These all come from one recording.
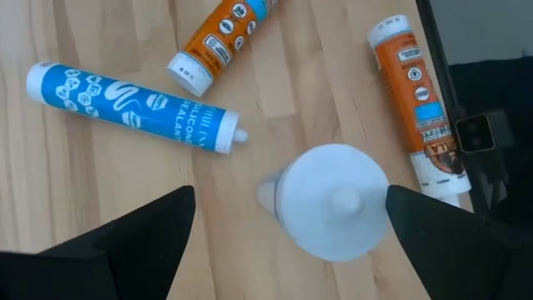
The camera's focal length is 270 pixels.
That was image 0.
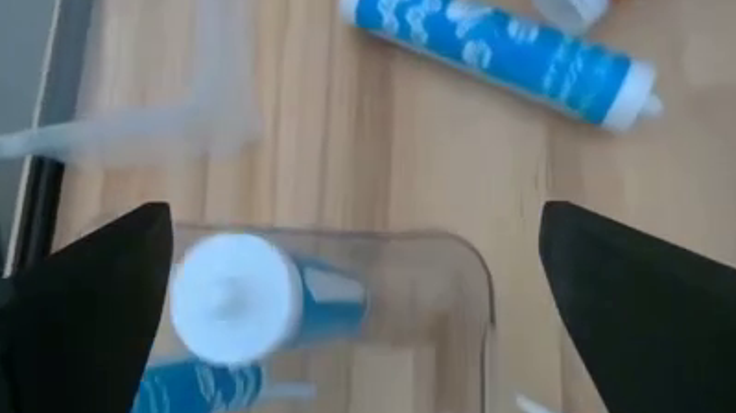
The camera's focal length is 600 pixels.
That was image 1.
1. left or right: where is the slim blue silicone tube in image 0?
left
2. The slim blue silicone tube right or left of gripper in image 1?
right
